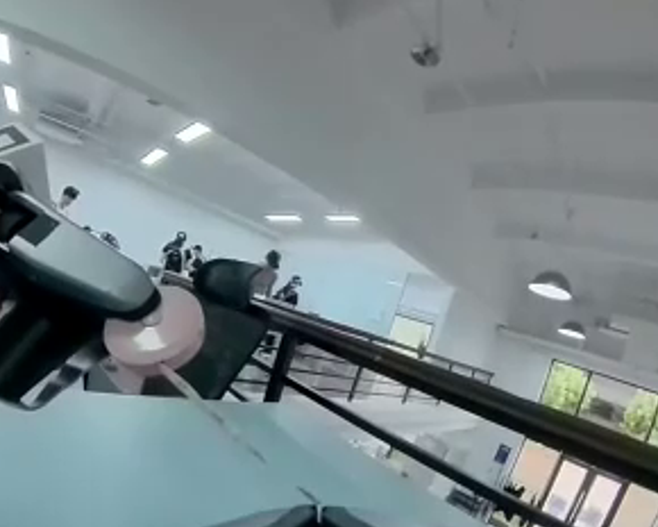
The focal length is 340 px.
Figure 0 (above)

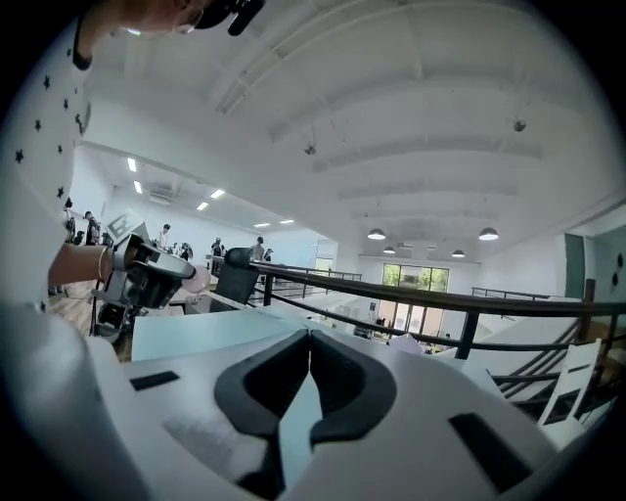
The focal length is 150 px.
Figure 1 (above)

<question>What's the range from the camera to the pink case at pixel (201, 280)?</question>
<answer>8.4 inches</answer>
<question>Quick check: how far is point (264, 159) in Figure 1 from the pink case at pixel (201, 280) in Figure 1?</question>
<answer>126.0 inches</answer>
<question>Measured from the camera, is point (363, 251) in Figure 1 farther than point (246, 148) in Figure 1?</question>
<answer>yes</answer>
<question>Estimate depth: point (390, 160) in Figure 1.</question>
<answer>112.2 inches</answer>
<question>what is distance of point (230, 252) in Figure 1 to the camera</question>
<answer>48.0 inches</answer>
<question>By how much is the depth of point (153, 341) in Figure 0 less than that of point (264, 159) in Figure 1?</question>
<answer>96.9 inches</answer>
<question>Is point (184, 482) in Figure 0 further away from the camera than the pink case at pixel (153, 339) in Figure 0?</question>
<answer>yes</answer>
